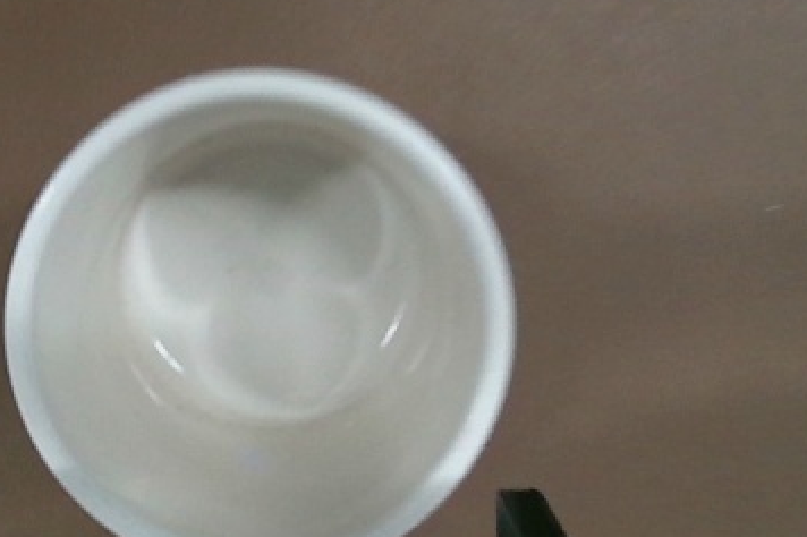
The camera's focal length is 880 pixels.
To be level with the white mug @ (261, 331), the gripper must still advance 3.1 in.
